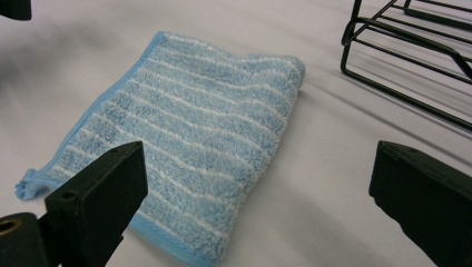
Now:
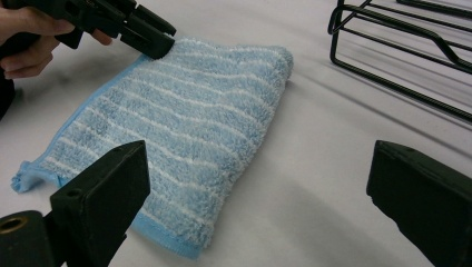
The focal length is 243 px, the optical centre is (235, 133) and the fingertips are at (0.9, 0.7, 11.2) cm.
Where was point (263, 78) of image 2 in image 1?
[278, 89]
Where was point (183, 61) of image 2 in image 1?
[191, 64]
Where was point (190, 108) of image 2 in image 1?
[203, 116]
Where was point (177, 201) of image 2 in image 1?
[192, 213]
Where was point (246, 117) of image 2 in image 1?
[261, 127]
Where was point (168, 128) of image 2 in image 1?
[180, 136]
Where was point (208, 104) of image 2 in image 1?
[221, 113]
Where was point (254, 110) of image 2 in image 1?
[268, 121]
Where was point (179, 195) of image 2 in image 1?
[194, 206]
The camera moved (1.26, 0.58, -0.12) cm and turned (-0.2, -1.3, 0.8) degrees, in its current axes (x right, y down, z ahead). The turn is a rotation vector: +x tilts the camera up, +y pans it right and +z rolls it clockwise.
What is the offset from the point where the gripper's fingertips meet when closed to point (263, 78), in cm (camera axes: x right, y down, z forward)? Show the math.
Match in image 1: (278, 89)
Lens distortion: small
Corrected for the turn = (278, 89) rotated by (0.2, 1.3, -0.8) degrees = (283, 87)
Shift in x = 283 - 263 = 20 px
Pixels from centre = 283 - 235 = 48 px
Depth = (focal length · move right - pixels from centre · move ahead) / shift = (243 · 1.26 - 48 · (-0.12)) / 20 = (306.18 - (-5.76)) / 20 = 311.94 / 20 = 15.6 cm
Right of the camera = (x - centre x) · depth / focal length = (263 - 235) · 15.6 / 243 = 1.8 cm
Down from the camera = (y - centre y) · depth / focal length = (78 - 133) · 15.6 / 243 = -3.5 cm
From the fingertips = (right, down, depth) - fingertips = (1.8, -3.5, 15.6) - (0.9, 0.7, 11.2) = (0.9, -4.2, 4.4) cm
Between the fingers? no
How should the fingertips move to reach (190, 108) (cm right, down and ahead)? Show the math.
Match in image 1: (203, 116)
Lens distortion: small
Corrected for the turn = (203, 116) rotated by (0.2, 1.3, -0.8) degrees = (208, 116)
Shift in x = 208 - 190 = 18 px
Pixels from centre = 208 - 235 = -27 px
Depth = (focal length · move right - pixels from centre · move ahead) / shift = (243 · 1.26 - (-27) · (-0.12)) / 18 = (306.18 - 3.24) / 18 = 302.94 / 18 = 16.8 cm
Right of the camera = (x - centre x) · depth / focal length = (190 - 235) · 16.8 / 243 = -3.1 cm
Down from the camera = (y - centre y) · depth / focal length = (108 - 133) · 16.8 / 243 = -1.7 cm
From the fingertips = (right, down, depth) - fingertips = (-3.1, -1.7, 16.8) - (0.9, 0.7, 11.2) = (-4.0, -2.4, 5.6) cm
Between the fingers? no
